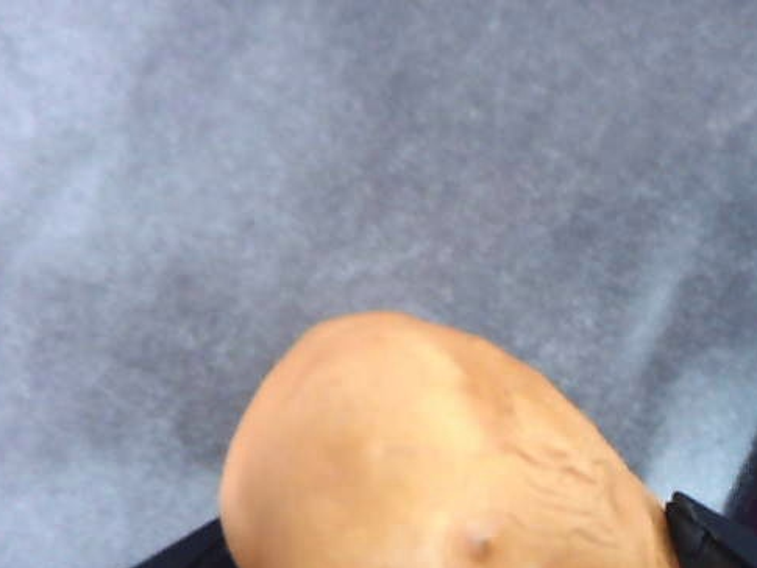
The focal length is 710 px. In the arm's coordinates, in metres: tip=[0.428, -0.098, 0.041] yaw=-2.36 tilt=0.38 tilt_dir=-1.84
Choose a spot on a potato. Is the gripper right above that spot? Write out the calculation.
Potato: at (428, 511)
Spot straight below the gripper: (465, 518)
Gap right in the picture: about -0.015 m
Gap up in the picture: about 0.013 m
Picture right, in the arm's axes = (cos(yaw), sin(yaw)) = (cos(-2.36), sin(-2.36)) = (-0.710, -0.704)
Picture up, in the arm's axes = (-sin(yaw), cos(yaw)) = (0.704, -0.710)
Move = gap right * picture right + gap up * picture up = -0.015 * (-0.710, -0.704) + 0.013 * (0.704, -0.710) = (0.020, 0.001) m
Goal = tip + move = (0.428, -0.098) + (0.020, 0.001) = (0.448, -0.097) m
Distance to move = sqrt(0.020^2 + 0.001^2) = 0.02002 m
Lined up (within 0.02 m)? 0.02002 >= 0.02, so no
